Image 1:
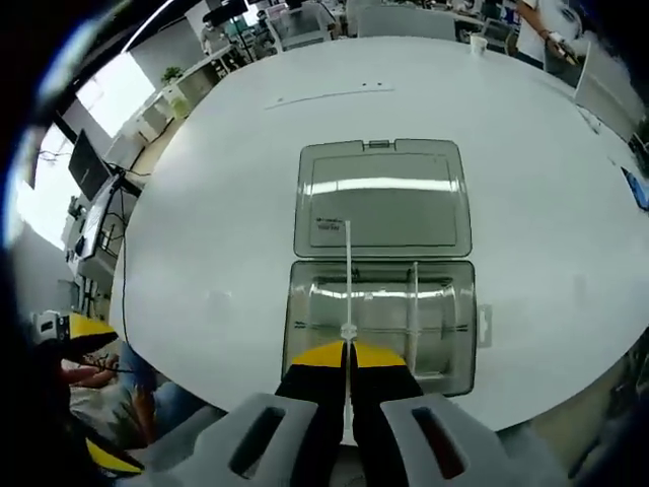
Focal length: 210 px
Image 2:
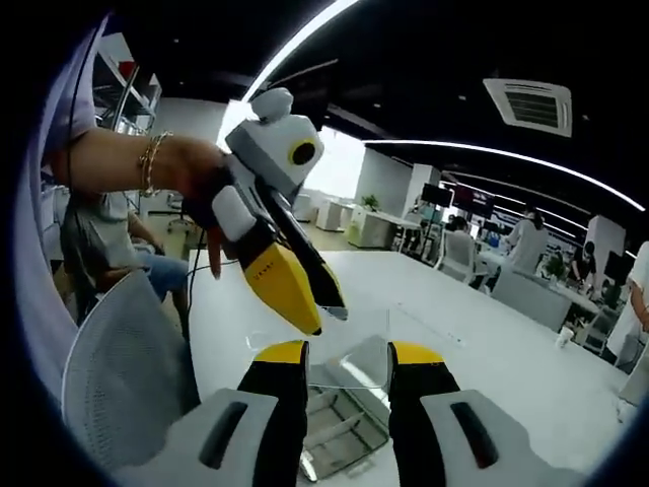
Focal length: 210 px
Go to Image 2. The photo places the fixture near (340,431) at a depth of 203 mm.
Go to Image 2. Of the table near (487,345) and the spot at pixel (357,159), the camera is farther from the spot at pixel (357,159).
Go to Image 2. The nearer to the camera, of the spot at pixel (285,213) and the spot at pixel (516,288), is the spot at pixel (285,213).
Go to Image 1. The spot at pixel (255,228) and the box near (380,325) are 200 mm apart.
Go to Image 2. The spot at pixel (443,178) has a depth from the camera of 6060 mm.
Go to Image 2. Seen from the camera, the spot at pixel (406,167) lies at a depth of 6304 mm.
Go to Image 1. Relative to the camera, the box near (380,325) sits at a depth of 199 mm.
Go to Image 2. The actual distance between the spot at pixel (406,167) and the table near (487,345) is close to 6690 mm.
